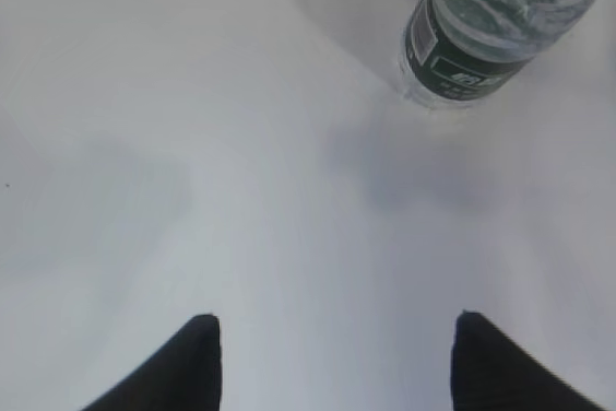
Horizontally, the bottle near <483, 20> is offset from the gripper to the right.
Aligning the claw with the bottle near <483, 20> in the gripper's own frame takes 5.3 cm to the right and 6.7 cm up.
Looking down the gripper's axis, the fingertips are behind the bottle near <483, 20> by 10.5 cm.
